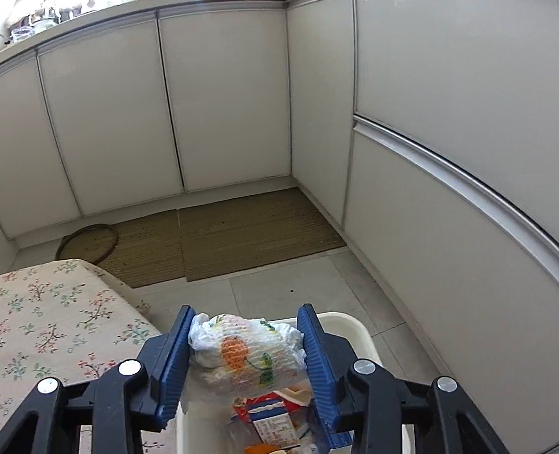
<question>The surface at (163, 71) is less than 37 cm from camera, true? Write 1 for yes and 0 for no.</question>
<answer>0</answer>
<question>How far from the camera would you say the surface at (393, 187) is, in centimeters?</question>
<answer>53.8 cm</answer>
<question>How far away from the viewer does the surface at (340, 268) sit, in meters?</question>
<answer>0.792 m</answer>
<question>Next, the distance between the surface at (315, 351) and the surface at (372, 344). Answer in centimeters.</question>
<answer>25.3 cm</answer>
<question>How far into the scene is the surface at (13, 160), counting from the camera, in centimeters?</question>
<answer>64.5 cm</answer>
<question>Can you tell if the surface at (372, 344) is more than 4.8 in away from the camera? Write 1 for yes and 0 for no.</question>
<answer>1</answer>
